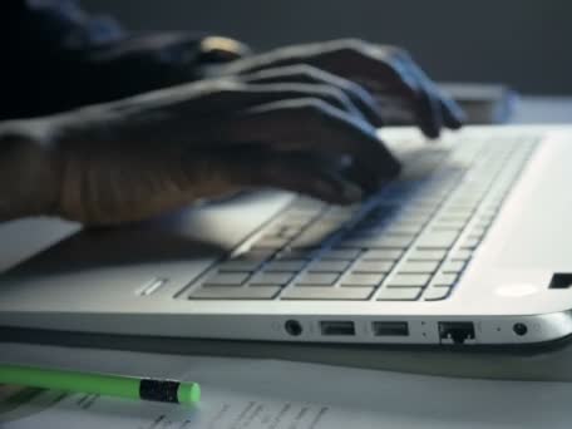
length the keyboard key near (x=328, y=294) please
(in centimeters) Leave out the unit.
3.8
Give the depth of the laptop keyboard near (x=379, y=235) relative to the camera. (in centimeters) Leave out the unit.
69.1
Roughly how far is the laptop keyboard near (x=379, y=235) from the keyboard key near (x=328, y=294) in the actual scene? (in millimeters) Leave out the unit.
91
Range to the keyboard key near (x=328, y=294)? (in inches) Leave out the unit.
23.8
